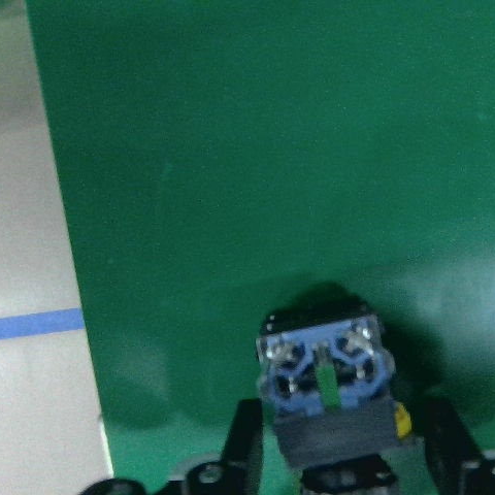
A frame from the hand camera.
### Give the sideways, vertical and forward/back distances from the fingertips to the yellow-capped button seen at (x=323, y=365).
0.9 cm left; 2.9 cm up; 2.8 cm back

